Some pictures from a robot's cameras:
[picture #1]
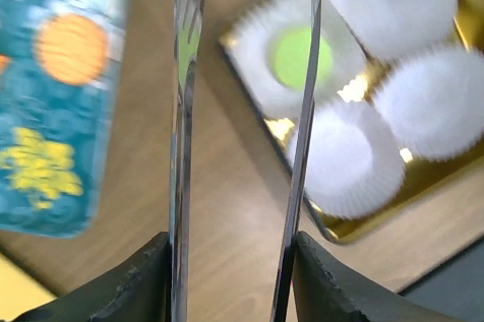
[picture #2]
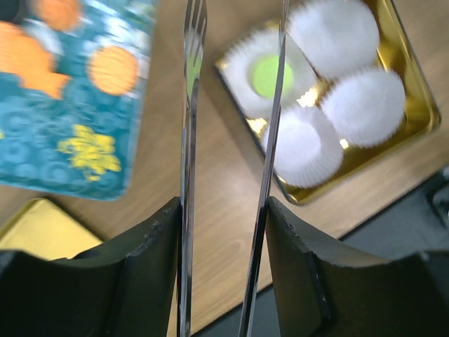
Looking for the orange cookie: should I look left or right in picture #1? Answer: left
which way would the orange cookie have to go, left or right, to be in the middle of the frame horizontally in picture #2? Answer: right
